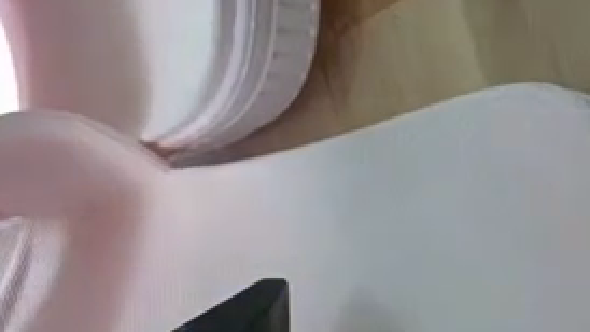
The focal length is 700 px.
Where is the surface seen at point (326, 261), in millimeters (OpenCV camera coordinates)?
(6, 18, 128)

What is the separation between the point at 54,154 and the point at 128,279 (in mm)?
33

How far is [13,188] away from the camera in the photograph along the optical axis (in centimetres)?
17.0

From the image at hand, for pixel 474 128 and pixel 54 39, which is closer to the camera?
pixel 474 128

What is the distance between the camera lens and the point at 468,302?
3.98 inches

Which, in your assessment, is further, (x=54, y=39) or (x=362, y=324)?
(x=54, y=39)

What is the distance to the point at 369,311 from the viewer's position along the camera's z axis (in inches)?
4.57

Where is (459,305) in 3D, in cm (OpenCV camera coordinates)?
(2.5, 2.1, 10.2)

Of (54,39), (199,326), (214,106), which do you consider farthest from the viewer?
(54,39)

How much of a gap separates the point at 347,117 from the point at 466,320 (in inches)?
2.94

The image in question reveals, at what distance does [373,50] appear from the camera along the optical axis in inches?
6.18

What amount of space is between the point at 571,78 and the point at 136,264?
0.108 m

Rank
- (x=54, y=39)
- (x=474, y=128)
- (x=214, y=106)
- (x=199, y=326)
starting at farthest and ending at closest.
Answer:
(x=54, y=39) > (x=214, y=106) > (x=474, y=128) > (x=199, y=326)

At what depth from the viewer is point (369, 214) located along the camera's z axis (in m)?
0.125

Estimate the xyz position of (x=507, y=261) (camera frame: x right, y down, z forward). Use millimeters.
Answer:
(31, 14, 98)

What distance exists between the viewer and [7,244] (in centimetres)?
17.5

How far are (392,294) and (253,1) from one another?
7.4 centimetres

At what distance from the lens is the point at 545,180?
98 mm

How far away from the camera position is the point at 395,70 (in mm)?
152

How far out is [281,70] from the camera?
16.2 cm

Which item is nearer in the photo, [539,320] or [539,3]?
[539,320]

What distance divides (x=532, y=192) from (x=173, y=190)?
9.7cm

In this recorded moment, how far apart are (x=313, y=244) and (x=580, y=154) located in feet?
0.182
